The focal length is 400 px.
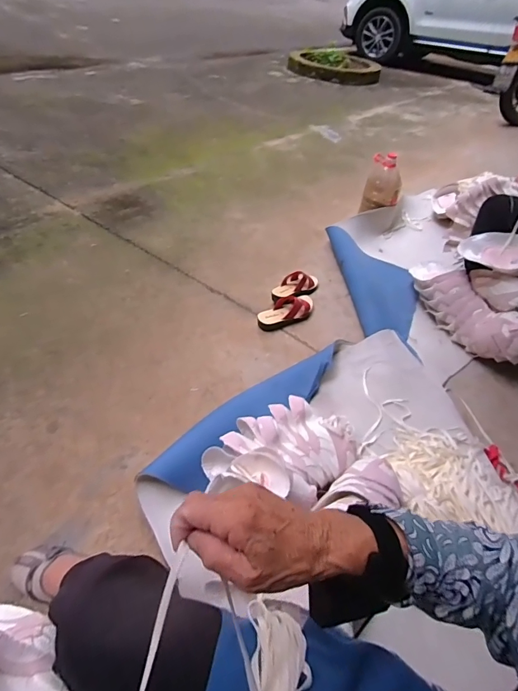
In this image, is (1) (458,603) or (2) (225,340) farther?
(2) (225,340)

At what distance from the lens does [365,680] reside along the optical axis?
431mm

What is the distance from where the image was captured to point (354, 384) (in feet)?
3.812

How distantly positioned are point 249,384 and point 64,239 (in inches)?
41.71

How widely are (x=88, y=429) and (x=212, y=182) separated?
1558 mm

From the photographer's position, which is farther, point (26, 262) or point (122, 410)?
point (26, 262)

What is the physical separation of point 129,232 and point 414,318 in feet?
4.089

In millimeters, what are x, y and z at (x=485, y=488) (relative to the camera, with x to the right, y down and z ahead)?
(540, 335, 969)

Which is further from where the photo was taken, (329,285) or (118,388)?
(329,285)

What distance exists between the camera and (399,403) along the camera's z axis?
1.155m

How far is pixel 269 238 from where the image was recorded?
5.815 feet

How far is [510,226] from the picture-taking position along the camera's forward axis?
1.304 m

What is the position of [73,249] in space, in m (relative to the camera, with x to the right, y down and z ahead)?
(-0.738, -0.390, 1.599)

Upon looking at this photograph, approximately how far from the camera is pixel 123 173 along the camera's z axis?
2.236 m

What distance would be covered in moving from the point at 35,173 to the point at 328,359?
1973 millimetres

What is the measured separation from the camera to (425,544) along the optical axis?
0.333 meters

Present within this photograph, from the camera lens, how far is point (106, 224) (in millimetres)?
1782

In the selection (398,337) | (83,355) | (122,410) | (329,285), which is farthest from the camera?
(329,285)

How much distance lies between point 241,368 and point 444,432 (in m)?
0.593

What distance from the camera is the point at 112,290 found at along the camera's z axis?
1.417 meters

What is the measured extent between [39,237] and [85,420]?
1.006m

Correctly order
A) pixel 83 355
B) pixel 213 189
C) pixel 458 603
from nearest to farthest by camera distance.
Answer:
pixel 458 603 → pixel 83 355 → pixel 213 189

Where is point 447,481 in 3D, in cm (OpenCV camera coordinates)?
(44.6, 31.6, 96.5)
